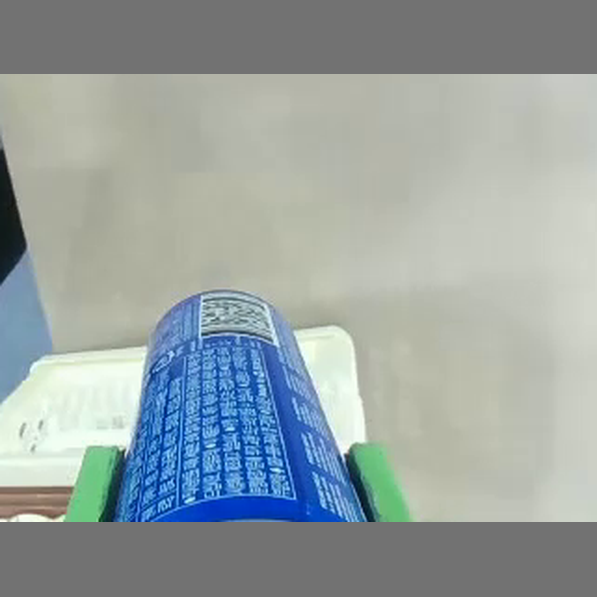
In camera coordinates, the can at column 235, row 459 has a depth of 0.115 metres.
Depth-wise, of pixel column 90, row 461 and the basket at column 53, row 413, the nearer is pixel column 90, row 461.
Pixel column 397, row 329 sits 0.488 metres from the camera.
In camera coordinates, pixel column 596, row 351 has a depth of 0.485 metres.
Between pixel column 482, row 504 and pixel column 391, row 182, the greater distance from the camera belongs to pixel column 482, row 504.
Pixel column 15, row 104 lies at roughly 0.447 metres from the camera.
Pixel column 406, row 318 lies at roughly 0.484 metres from the camera.
